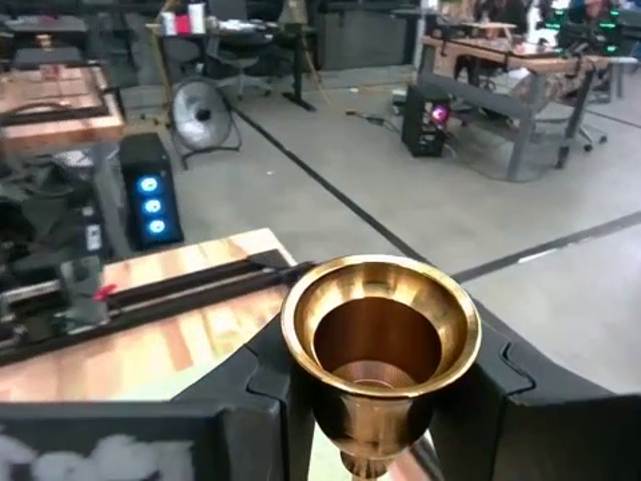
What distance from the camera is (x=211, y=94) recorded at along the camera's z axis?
3251mm

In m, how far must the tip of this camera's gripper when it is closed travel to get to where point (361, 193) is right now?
2.861

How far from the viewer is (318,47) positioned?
15.975 feet

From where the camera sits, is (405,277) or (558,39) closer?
(405,277)

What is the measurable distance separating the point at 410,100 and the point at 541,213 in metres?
1.389

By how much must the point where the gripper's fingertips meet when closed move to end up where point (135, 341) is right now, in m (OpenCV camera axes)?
(-0.277, 0.126, 0.518)

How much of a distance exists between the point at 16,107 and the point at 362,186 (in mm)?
2017

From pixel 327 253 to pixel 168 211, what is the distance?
0.844 metres

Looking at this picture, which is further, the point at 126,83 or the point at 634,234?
the point at 126,83

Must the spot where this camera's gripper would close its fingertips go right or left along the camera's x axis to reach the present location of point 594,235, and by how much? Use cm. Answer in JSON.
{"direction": "right", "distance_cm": 162.6}

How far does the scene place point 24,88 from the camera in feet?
5.585

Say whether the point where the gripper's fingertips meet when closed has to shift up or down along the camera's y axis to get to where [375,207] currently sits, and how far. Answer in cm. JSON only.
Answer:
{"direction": "up", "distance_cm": 22.7}

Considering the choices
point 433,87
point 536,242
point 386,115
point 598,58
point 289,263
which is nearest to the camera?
point 289,263

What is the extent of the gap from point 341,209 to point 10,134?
1.798m

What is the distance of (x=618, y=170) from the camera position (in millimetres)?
3341

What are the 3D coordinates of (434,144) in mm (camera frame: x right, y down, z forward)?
(909, -759, 3430)

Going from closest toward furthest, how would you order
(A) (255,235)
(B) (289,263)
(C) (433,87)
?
(B) (289,263) < (A) (255,235) < (C) (433,87)

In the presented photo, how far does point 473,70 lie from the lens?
3420 millimetres

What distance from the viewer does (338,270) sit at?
0.299 ft

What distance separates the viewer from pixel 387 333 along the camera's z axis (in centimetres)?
9.7

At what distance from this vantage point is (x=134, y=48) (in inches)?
159.59

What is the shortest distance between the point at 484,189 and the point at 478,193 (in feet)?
0.305

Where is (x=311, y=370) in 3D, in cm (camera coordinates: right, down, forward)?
(-0.1, 2.1, 6.9)

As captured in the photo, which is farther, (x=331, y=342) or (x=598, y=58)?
(x=598, y=58)

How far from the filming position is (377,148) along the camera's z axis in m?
3.627

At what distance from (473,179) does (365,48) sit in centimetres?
275.8

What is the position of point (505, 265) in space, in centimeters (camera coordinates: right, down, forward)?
(98.0, 13.0, 227.6)
